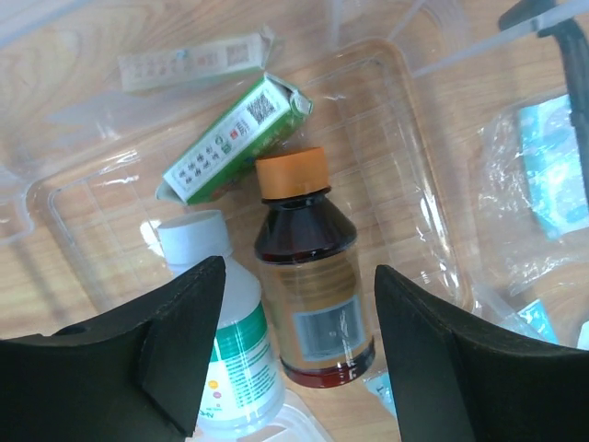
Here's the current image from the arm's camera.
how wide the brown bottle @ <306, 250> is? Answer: It's about 3.9 cm across.
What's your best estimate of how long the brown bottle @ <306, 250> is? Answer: It measures roughly 9.4 cm.
